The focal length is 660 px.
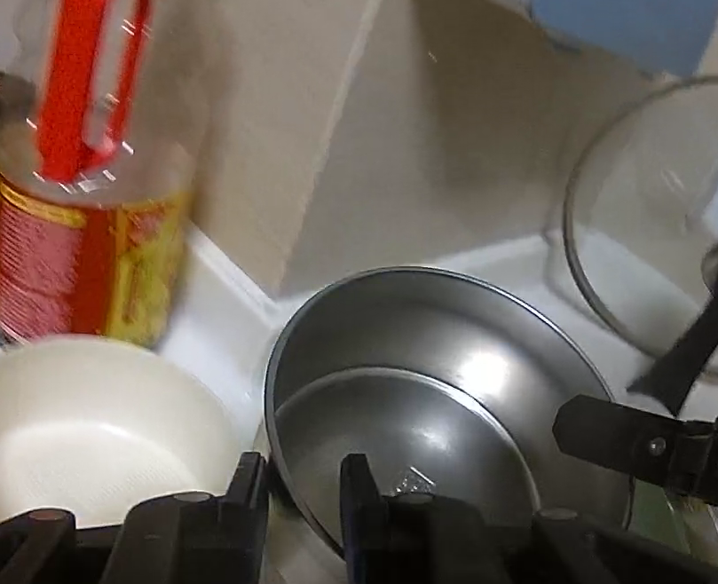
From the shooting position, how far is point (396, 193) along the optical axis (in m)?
0.408

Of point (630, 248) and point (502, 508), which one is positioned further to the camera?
point (630, 248)

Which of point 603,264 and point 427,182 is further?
point 603,264

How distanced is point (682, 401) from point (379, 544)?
545 mm

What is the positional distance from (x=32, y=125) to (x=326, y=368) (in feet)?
0.619

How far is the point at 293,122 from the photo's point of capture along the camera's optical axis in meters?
0.347

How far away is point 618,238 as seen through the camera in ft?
2.334

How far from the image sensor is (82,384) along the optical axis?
262 mm

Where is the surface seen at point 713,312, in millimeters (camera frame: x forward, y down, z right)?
(502, 16, 300)

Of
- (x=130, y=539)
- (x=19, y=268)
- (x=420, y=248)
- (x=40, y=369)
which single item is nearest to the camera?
(x=130, y=539)

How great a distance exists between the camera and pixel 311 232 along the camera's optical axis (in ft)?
1.217

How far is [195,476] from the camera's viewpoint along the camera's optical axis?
0.879 ft

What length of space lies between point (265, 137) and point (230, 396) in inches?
6.14

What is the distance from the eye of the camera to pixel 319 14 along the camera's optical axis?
0.320 meters

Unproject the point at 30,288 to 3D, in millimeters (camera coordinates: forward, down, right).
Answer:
(312, -2, -169)

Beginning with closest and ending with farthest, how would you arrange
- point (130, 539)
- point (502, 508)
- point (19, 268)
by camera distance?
point (130, 539)
point (502, 508)
point (19, 268)

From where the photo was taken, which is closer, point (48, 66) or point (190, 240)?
point (48, 66)

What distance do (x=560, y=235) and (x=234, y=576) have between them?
602mm

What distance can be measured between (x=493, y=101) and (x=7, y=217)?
1.003 ft

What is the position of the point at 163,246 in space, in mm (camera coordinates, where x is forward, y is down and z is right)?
(336, -24, -102)

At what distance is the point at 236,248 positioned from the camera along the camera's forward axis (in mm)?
403

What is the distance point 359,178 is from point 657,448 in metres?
0.250

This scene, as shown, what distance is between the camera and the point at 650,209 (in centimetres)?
67.9
